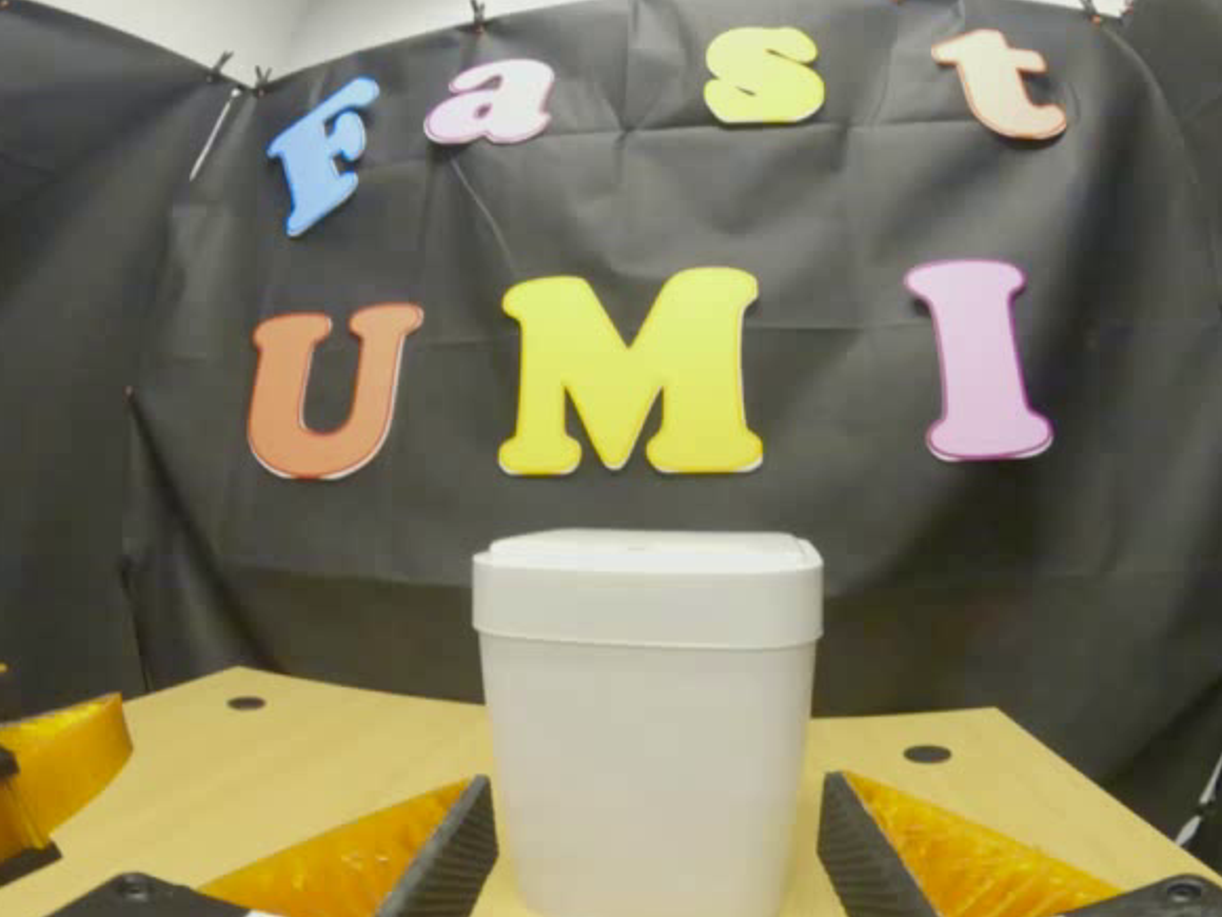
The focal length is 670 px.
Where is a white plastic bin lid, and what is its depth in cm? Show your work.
Position in the image: (582, 582)
Opposite edges: (472, 584), (819, 592)
Apparent size = √((819 - 472)² + (592 - 584)²) = 347 px
Physical size ≈ 19.7 cm
Depth = focal length × physical size / apparent size = 670 × 19.7 / 347 = 38.0 cm
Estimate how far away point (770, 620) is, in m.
0.35
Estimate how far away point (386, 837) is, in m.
0.12
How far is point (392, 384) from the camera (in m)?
0.93
